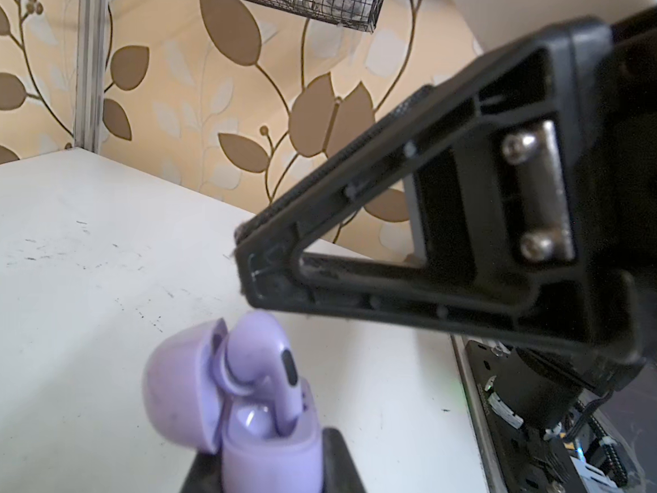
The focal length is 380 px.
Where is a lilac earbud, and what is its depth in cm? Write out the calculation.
Pixel: (254, 370)
Endpoints: (228, 337), (302, 396)
Apparent span = √((302 − 228)² + (396 − 337)²) = 95 px
Actual span ≈ 2.0 cm
Distance from the camera = focal length × actual span ÷ apparent span = 380 × 2.0 ÷ 95 = 8.0 cm
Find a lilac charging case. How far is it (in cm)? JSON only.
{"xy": [272, 469], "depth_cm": 6.8}
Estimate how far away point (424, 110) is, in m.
0.09
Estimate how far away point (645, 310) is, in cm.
7.5
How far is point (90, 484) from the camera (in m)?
0.24
